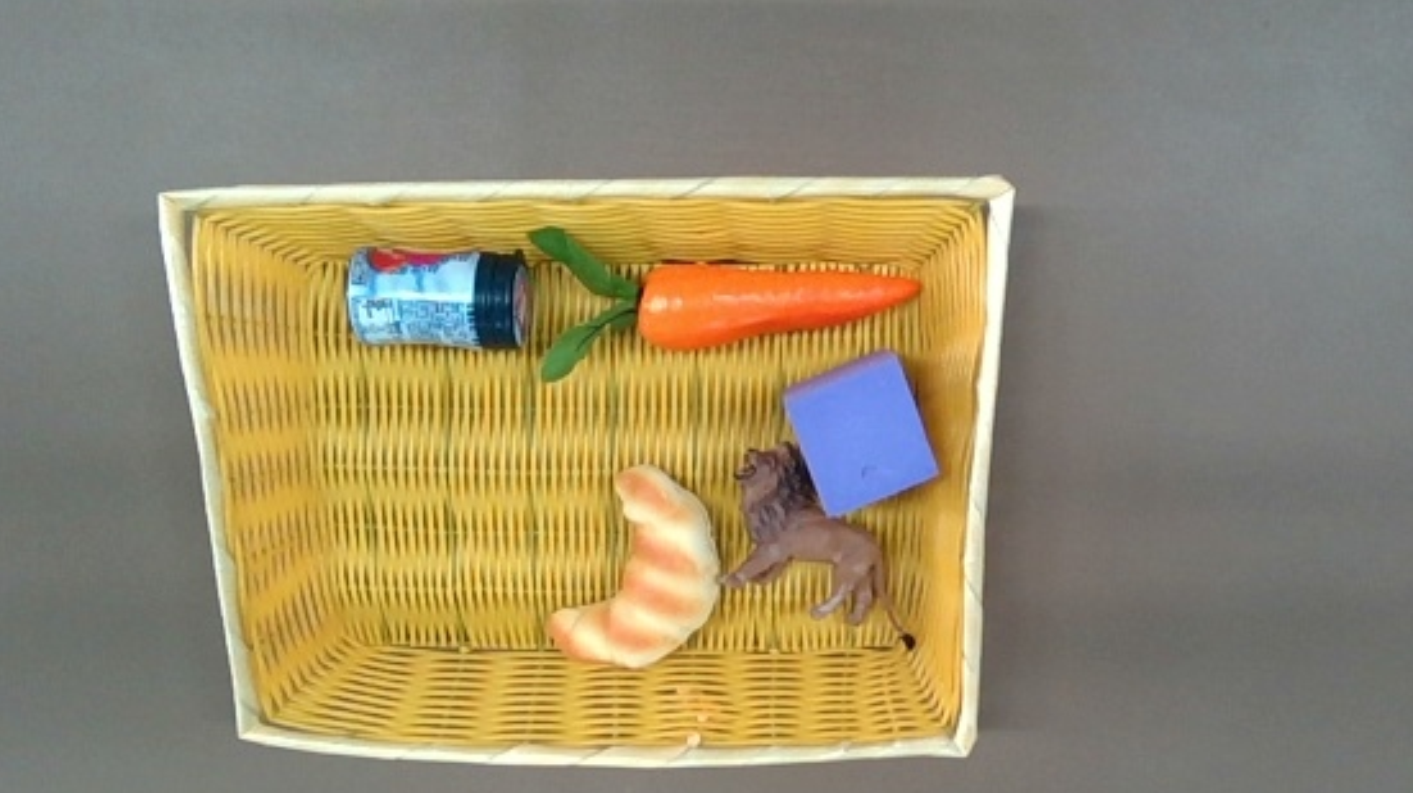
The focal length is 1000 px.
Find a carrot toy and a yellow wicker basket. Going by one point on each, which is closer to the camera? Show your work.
Carrot toy: pixel (688, 304), depth: about 48.7 cm
Yellow wicker basket: pixel (409, 501), depth: about 54.2 cm
Depths: 48.7 < 54.2
Closer: carrot toy
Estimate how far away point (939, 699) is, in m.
0.53
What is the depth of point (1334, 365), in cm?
53.5
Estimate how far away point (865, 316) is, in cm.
51.1
